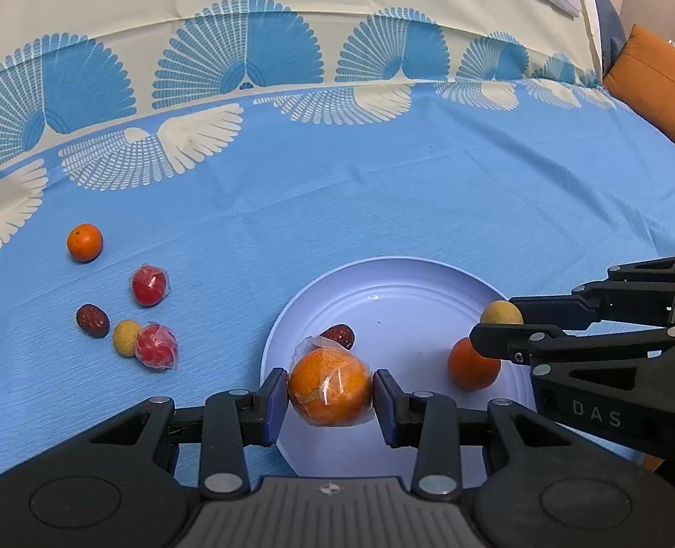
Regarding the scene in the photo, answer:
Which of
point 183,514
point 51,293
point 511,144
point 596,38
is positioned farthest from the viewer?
point 596,38

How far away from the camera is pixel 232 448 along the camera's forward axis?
0.231 feet

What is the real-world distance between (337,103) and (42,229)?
1.494 feet

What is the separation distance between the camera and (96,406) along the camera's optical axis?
0.687 feet

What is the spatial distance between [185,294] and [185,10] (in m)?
0.410

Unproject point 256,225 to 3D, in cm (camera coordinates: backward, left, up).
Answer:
(-34.2, 7.8, 4.7)

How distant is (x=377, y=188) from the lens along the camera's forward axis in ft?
1.286

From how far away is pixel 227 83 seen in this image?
0.480 metres

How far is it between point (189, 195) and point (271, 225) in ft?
0.355

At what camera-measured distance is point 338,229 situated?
1.134 ft

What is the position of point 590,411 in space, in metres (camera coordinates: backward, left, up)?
(-0.093, -0.084, -0.044)

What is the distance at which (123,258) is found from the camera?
1.002ft

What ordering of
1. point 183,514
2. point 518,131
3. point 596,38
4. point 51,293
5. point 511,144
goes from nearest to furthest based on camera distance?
point 183,514
point 51,293
point 511,144
point 518,131
point 596,38

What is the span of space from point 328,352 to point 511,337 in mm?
87

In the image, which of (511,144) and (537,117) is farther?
(537,117)

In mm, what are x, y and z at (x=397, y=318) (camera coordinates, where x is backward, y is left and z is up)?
(-275, -46, -34)

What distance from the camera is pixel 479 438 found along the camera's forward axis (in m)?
0.087

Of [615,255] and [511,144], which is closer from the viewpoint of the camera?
[615,255]

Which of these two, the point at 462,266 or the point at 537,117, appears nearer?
the point at 462,266

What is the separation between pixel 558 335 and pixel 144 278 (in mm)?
283

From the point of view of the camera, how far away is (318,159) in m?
0.422

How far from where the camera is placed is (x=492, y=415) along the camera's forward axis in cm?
8.4

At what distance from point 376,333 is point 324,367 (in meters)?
0.126
